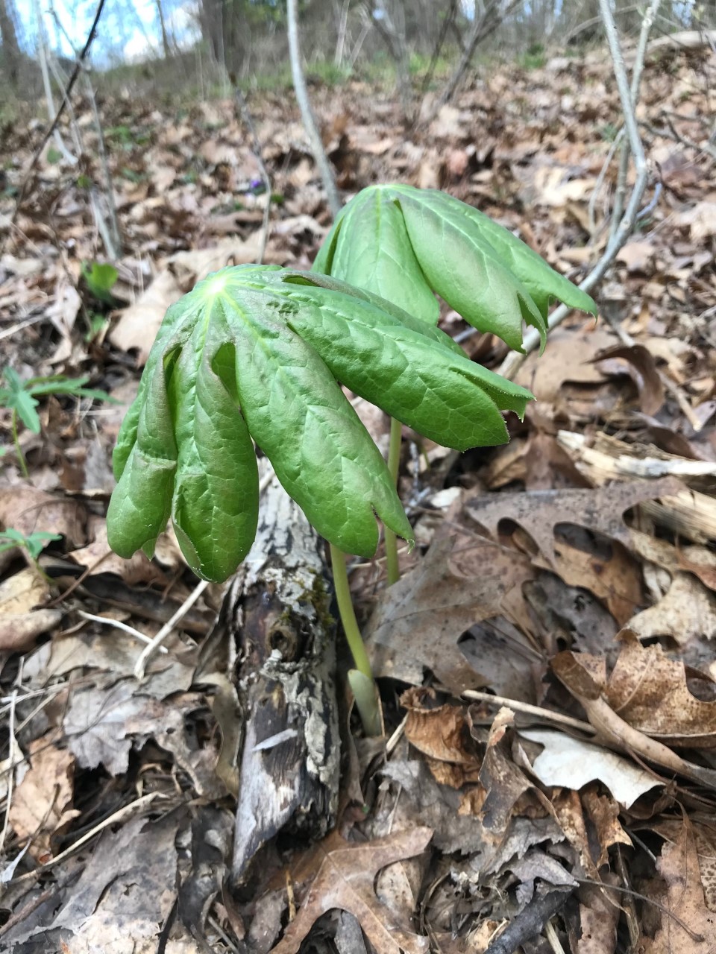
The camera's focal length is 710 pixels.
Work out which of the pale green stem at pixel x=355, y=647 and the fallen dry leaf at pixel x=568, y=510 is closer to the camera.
The pale green stem

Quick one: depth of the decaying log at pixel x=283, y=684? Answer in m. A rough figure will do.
~0.29 m

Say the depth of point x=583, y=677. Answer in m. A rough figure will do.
~0.27 m

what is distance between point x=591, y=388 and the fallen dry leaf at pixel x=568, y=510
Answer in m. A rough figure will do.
~0.13 m

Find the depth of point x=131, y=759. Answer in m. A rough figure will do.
~0.31 m

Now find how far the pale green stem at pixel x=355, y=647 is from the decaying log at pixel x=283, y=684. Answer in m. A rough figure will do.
~0.03 m

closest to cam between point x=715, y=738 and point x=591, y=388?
Point x=715, y=738

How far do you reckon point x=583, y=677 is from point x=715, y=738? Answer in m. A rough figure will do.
~0.05 m

